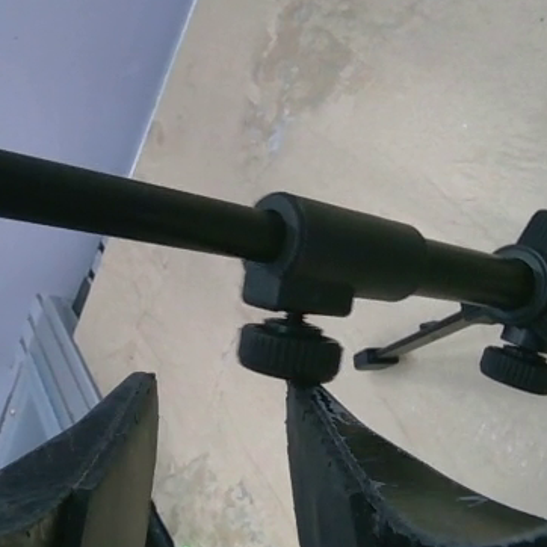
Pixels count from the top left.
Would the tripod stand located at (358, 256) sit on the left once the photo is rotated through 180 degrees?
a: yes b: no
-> a
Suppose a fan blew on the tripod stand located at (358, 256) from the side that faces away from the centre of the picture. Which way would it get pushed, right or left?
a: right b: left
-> b
